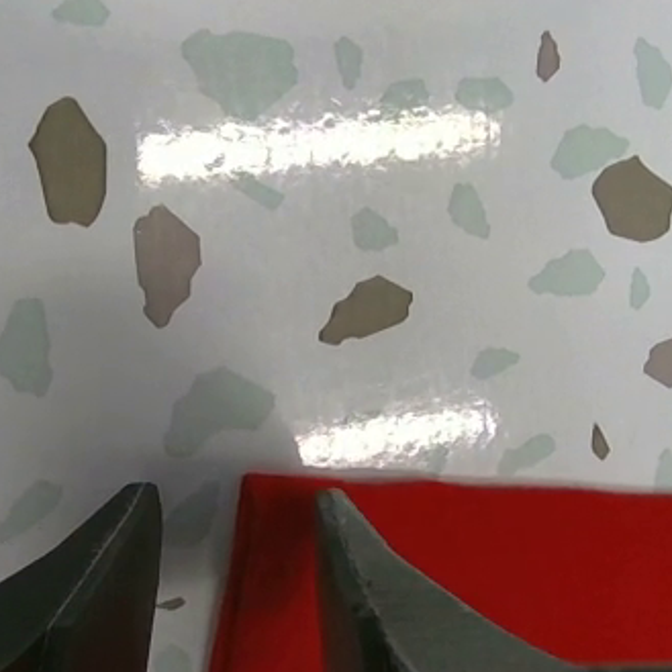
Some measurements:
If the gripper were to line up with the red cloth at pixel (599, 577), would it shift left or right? right
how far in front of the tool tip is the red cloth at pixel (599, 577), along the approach 0.7 centimetres
